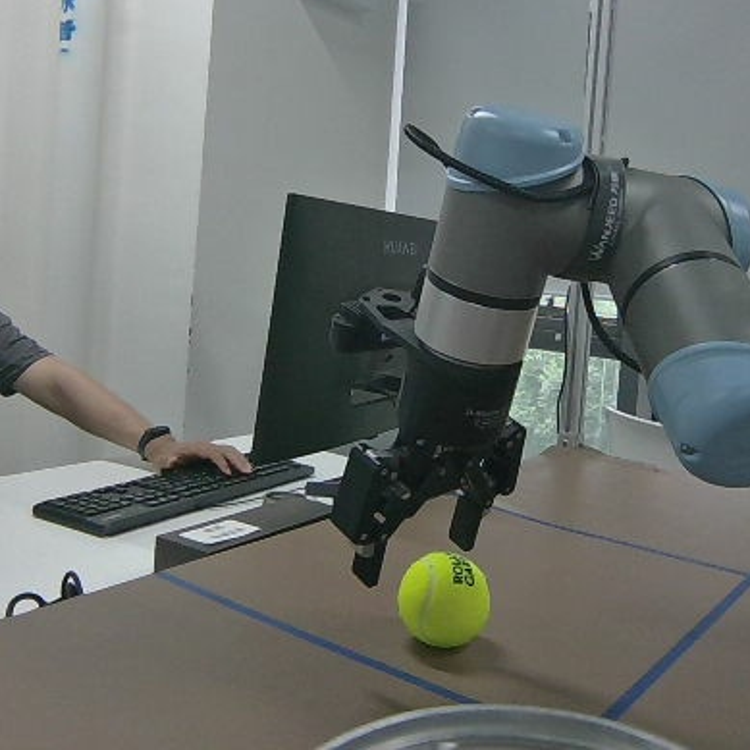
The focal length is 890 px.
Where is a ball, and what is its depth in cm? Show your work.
Pixel: (446, 598)
Edges: (444, 552), (444, 648)
Span in pixels = 648 - 552 = 96 px
Real span ≈ 6.8 cm
Depth = focal length · real span / span in pixels = 890 · 6.8 / 96 = 63.0 cm
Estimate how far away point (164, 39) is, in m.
2.39
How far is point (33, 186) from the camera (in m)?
2.45
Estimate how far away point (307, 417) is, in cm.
110.4
